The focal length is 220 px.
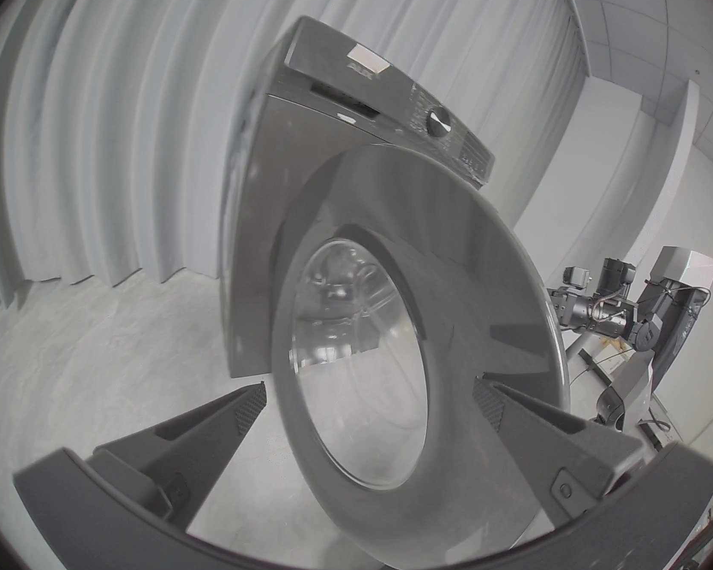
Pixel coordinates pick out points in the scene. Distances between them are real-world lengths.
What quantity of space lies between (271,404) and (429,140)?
77.9 centimetres

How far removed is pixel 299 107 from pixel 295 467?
77.0cm

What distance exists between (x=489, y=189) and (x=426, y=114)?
148.3 cm

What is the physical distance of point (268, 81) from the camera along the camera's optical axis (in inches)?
8.34

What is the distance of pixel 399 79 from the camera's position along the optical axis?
0.27m

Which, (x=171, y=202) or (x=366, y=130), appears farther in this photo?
(x=171, y=202)

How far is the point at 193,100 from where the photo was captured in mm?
451

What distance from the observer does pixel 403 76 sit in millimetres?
269

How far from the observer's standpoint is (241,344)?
511mm

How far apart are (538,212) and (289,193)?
8.925 feet

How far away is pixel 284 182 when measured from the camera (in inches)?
12.52

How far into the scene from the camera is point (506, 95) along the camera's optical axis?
2.979 ft

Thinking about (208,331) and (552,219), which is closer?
(208,331)

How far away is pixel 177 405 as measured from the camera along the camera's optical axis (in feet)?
1.53

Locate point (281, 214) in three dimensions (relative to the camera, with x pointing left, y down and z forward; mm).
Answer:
(127, -118, 354)

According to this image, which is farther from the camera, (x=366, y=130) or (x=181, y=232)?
(x=181, y=232)

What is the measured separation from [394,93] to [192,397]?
33.33 inches

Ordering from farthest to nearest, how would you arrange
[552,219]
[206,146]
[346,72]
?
[552,219] > [206,146] > [346,72]

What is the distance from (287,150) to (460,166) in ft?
1.28

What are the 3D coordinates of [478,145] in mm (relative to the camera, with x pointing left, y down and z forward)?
(-300, -342, 440)

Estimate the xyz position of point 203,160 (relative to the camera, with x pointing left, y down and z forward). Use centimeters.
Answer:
(50.5, -40.1, 57.9)

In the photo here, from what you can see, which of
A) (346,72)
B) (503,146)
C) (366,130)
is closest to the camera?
(346,72)

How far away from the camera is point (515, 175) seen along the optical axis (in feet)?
4.93
